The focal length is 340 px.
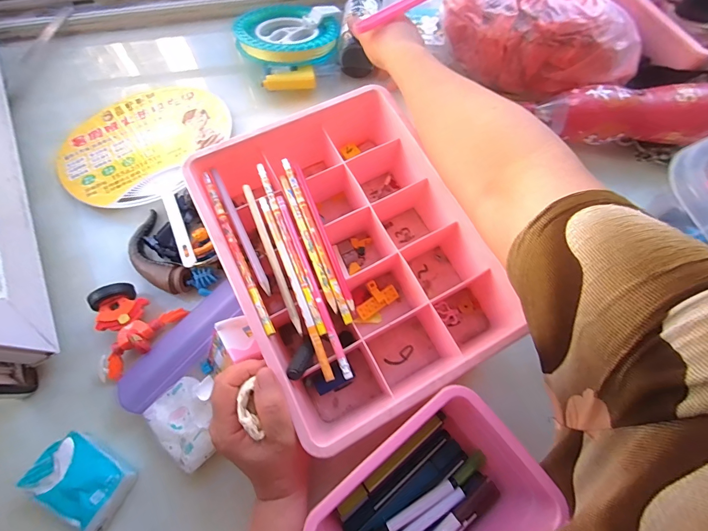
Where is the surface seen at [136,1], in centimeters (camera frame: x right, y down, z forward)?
(-36.1, -43.9, 56.3)

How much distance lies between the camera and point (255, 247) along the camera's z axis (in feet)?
1.073

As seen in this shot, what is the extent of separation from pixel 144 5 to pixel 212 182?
0.452 m

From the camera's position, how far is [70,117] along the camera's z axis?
0.510 m

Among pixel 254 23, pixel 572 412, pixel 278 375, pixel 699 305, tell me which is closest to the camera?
pixel 699 305

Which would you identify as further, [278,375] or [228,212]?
[228,212]

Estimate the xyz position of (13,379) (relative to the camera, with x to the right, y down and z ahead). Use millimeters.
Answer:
(-340, 114, 338)

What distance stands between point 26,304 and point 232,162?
0.808 feet

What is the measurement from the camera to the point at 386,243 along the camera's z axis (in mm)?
404

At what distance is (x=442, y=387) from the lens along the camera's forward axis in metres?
0.281

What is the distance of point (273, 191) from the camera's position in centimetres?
34.5

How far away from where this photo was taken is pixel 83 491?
11.75 inches

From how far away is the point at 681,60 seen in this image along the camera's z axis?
0.468 m

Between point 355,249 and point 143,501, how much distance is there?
1.044 feet

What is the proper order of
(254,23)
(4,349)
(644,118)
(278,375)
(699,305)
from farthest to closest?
(254,23)
(644,118)
(4,349)
(278,375)
(699,305)

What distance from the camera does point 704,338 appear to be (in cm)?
14.5

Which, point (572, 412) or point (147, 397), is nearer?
point (572, 412)

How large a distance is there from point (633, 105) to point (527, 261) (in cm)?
34.5

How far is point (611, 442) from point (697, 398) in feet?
0.223

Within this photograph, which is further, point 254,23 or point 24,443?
point 254,23

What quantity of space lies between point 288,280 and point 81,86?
1.709 ft

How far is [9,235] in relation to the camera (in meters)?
0.357

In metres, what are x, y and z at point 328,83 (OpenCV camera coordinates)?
(-0.038, -0.269, 0.499)
